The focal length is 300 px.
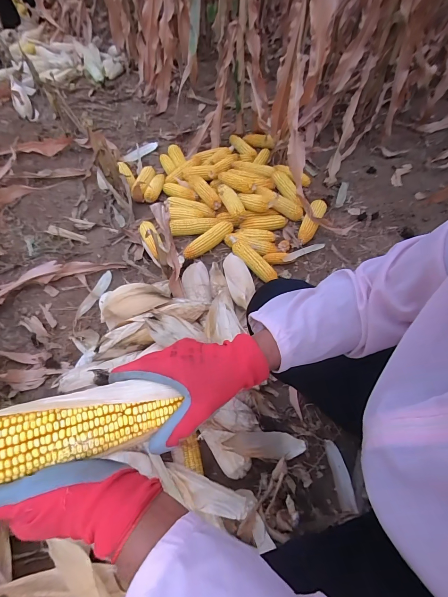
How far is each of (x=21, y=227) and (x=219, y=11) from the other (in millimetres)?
1093

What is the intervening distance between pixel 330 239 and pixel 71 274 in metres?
0.90

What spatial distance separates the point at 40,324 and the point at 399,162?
5.554 feet

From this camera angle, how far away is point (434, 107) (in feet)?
5.42

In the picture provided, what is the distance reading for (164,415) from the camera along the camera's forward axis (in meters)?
0.29

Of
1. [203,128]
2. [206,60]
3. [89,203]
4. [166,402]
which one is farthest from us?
[206,60]

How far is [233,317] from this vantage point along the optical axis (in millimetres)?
789

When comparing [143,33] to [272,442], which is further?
[143,33]

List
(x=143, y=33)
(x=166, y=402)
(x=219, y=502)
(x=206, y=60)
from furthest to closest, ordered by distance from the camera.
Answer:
(x=206, y=60) > (x=143, y=33) > (x=219, y=502) > (x=166, y=402)

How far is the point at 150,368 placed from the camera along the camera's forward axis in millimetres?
298

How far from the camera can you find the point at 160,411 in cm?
28.9

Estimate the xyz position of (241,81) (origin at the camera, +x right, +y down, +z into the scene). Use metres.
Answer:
(0.079, -0.964, 1.313)

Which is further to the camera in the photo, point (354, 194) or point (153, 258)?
point (354, 194)

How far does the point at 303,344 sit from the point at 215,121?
1.39 metres

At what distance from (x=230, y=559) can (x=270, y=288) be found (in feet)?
1.05

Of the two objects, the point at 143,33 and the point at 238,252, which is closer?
the point at 238,252

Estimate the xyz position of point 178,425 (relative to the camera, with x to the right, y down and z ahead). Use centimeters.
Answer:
(-4.4, 12.2, 28.3)

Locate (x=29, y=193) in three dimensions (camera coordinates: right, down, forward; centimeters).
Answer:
(-80.6, -43.5, 122.3)

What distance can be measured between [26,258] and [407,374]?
3.810 ft

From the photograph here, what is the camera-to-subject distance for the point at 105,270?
989 millimetres

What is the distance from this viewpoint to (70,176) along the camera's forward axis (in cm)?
134.0

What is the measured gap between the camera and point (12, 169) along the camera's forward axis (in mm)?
1264

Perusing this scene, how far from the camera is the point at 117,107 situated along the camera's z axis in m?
1.78
